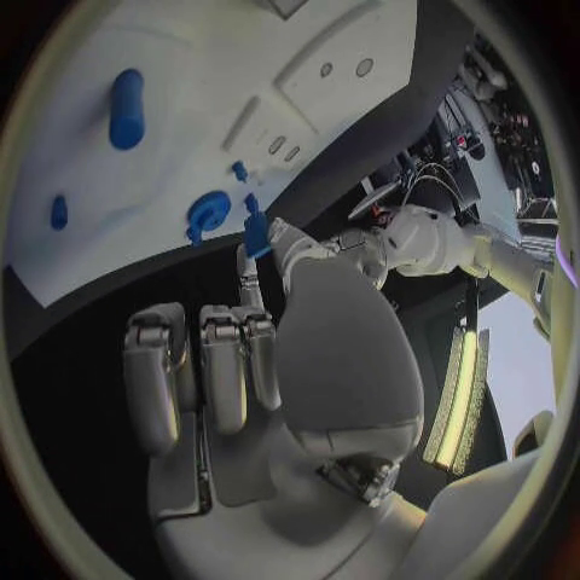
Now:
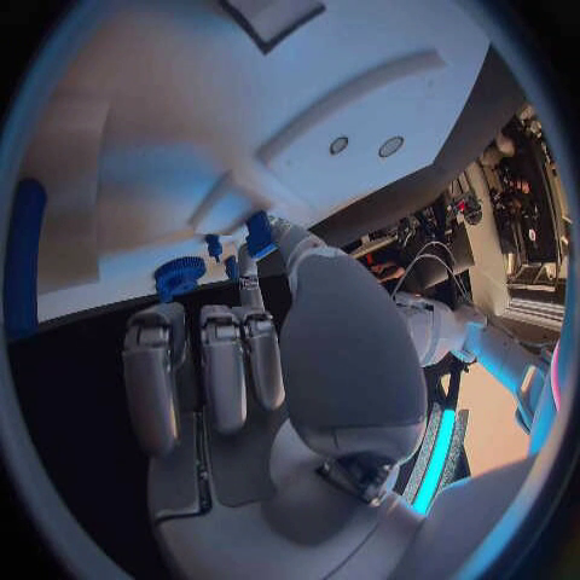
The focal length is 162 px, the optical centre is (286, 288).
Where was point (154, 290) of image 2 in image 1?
[183, 241]
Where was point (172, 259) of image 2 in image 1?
[202, 194]
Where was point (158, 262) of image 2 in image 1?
[191, 201]
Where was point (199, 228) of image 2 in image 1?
[231, 150]
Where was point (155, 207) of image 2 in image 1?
[201, 127]
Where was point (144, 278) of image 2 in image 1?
[178, 220]
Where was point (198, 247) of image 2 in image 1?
[227, 177]
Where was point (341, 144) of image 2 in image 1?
[327, 69]
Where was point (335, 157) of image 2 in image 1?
[325, 79]
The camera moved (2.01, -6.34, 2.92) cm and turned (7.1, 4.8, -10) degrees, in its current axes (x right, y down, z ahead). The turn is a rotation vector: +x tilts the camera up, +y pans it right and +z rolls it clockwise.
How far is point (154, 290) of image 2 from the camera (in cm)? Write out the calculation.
Match in image 1: (183, 241)
Lens distortion: too large to triangulate
Depth by eye: about 18.7 cm
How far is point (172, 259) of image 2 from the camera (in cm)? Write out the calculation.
Match in image 1: (202, 194)
Lens distortion: too large to triangulate
Depth by eye: about 14.2 cm
